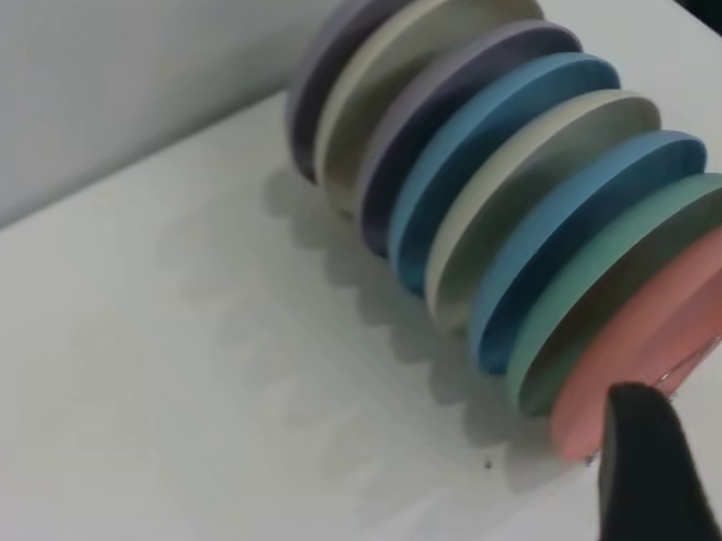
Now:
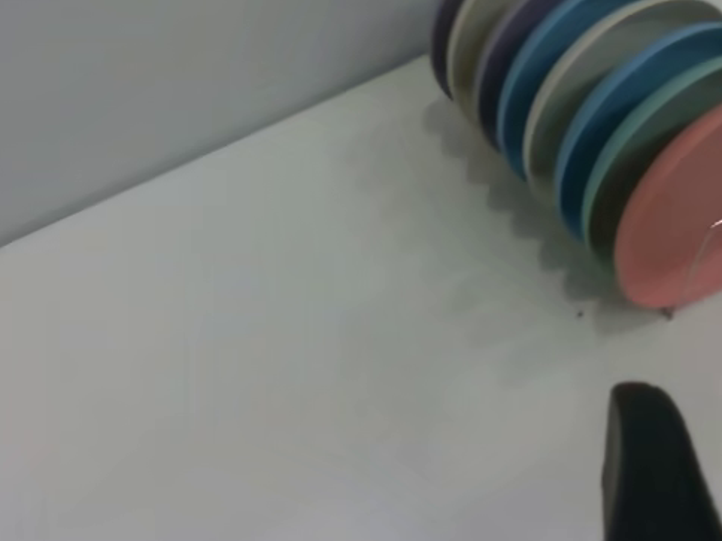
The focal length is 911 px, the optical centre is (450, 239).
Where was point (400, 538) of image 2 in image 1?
out of view
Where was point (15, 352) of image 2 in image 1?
out of view
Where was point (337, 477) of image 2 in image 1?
out of view
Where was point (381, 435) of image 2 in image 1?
out of view
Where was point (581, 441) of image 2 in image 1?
out of view
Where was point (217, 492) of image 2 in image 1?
out of view
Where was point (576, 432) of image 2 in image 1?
out of view
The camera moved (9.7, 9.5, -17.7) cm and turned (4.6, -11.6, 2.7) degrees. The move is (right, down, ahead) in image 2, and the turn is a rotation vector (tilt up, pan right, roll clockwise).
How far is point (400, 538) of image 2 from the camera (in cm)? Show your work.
Match in image 1: out of view, so can't triangulate
Estimated depth: about 56.0 cm
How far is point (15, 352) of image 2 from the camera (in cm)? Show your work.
Match in image 1: out of view, so can't triangulate
Estimated depth: about 63.2 cm
